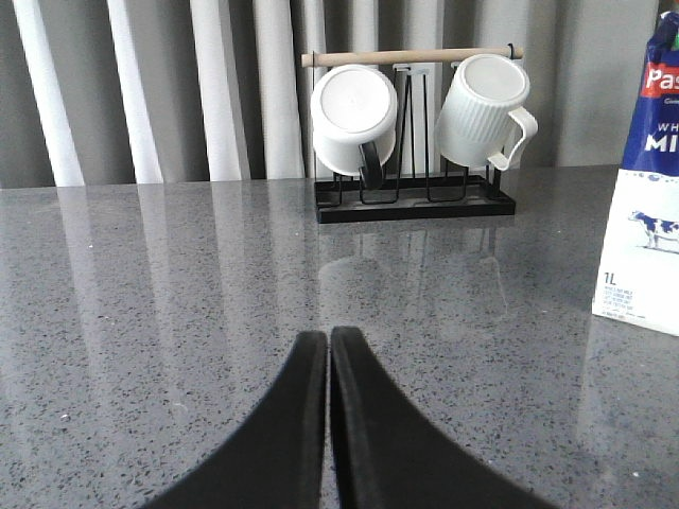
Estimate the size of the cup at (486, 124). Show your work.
True size ≈ 11.7 cm
Edges: (471, 165), (511, 62)
Apparent size = √((511 − 471)² + (165 − 62)²) = 110 px
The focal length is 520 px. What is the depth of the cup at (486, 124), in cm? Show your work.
Distance = focal length × true size ÷ apparent size = 520 × 11.7 ÷ 110 = 55.3 cm
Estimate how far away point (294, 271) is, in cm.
46.7
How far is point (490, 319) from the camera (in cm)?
38.0
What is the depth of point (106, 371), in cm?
33.3
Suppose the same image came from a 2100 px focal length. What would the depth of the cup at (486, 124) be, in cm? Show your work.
Distance = focal length × true size ÷ apparent size = 2100 × 11.7 ÷ 110 = 223.4 cm
